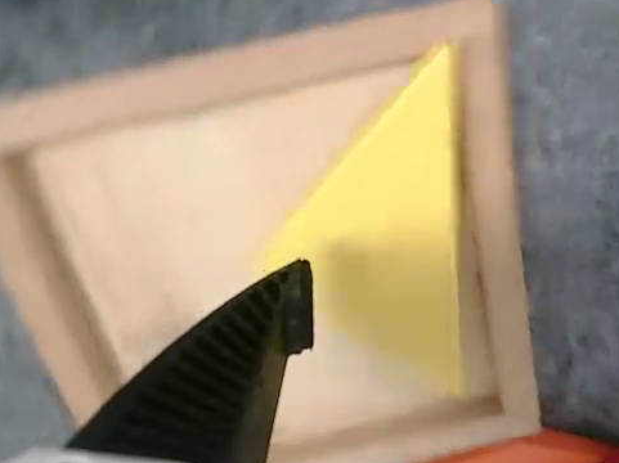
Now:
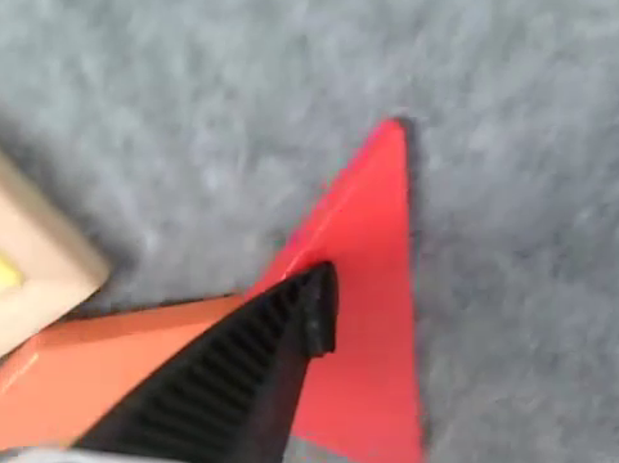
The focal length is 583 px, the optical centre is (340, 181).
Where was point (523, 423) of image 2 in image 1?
out of view
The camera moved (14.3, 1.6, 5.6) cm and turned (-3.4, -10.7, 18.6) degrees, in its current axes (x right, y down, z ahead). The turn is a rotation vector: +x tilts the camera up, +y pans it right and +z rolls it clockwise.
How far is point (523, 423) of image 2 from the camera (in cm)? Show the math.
Same point in image 1: out of view, so can't triangulate
Estimated depth ≈ 13.8 cm
